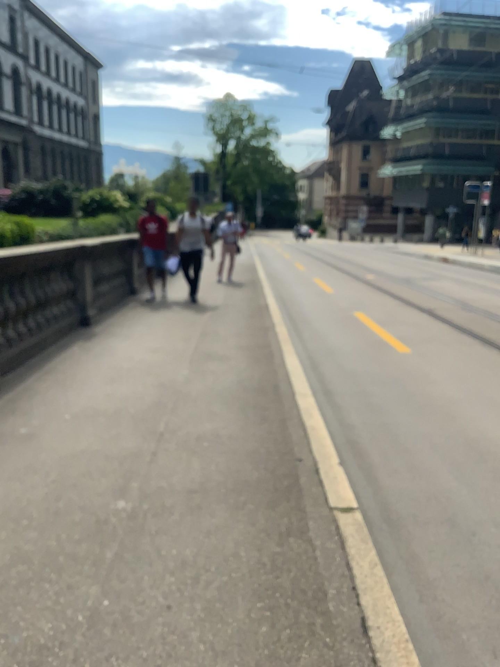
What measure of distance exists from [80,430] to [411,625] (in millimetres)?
2259

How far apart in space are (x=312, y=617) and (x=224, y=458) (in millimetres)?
1314

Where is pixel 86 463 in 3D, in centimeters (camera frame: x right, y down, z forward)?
(-90, 76, 312)

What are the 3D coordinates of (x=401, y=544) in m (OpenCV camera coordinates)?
(0.71, 1.02, 2.63)

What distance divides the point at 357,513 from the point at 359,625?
776mm

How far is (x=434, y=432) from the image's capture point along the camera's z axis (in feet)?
13.2

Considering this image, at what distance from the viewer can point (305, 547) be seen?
243 cm

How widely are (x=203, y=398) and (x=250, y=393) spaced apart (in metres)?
0.39

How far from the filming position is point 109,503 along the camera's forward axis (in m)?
2.73

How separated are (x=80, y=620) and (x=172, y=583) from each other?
352mm

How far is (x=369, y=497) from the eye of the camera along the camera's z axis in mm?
3061

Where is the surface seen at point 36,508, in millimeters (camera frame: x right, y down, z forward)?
(-1006, 861, 2670)

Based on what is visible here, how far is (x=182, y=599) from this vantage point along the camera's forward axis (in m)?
2.08

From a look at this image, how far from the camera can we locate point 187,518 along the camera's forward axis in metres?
2.61

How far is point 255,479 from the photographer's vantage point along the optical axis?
3010 mm

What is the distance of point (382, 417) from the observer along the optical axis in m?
4.25

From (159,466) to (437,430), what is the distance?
208 cm

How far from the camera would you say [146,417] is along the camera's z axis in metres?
3.82
